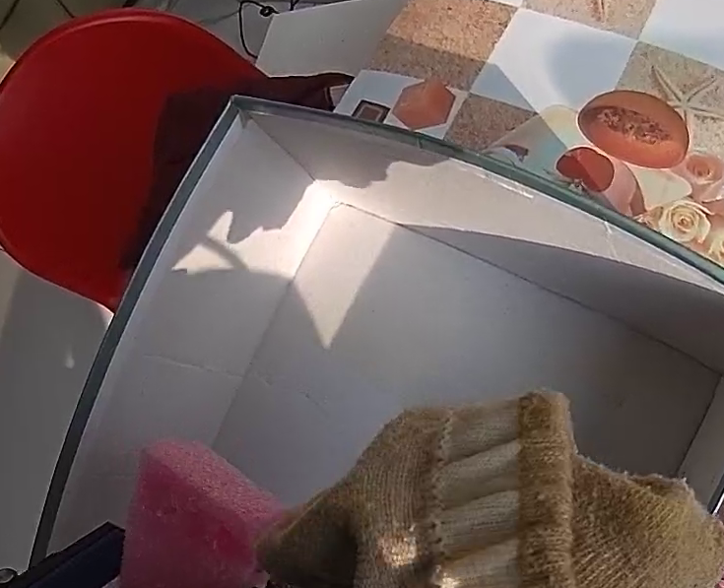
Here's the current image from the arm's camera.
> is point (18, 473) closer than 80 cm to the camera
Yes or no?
no
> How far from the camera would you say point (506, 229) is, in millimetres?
218 mm
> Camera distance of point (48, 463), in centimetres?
111.6 cm
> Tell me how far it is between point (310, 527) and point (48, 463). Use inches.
48.7 in
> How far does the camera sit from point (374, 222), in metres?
0.290 m
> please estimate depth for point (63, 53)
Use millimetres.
526 mm
